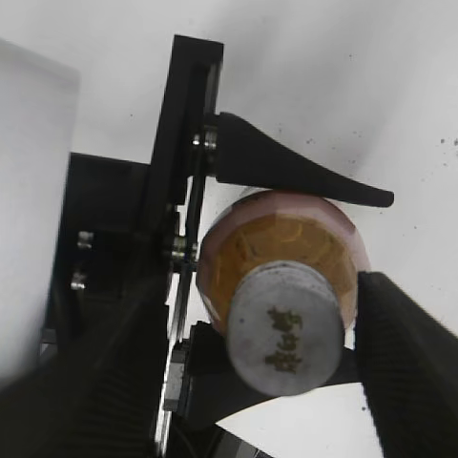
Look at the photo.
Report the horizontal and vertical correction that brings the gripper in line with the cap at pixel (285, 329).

right 0.5 cm, then down 0.1 cm

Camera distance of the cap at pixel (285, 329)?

11.5 cm

